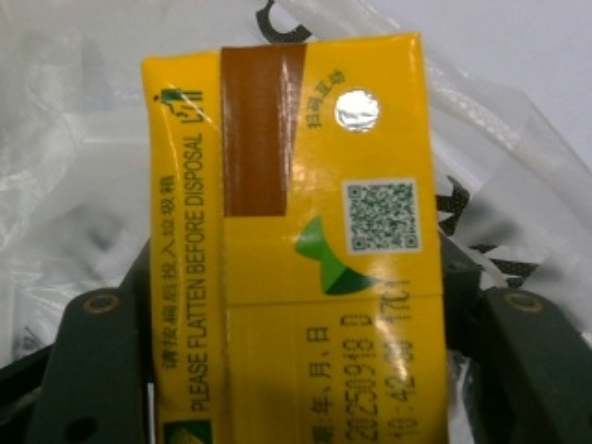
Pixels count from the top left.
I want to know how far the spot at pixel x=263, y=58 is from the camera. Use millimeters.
approx. 56 mm

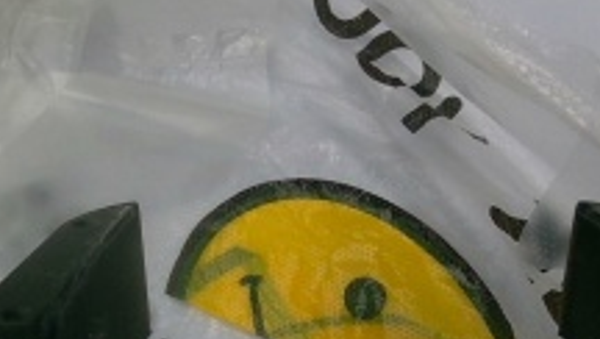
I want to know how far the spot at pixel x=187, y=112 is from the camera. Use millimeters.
approx. 185 mm

